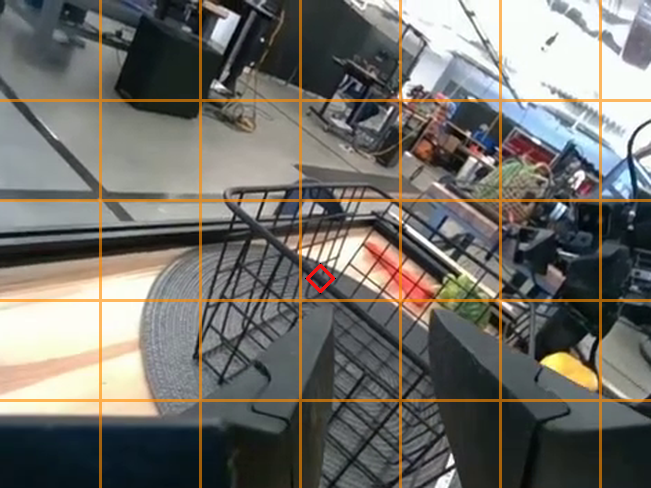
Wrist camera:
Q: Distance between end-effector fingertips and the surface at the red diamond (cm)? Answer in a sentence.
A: The gap from the gripper tips to the surface at the red diamond is around 13.3 centimetres.
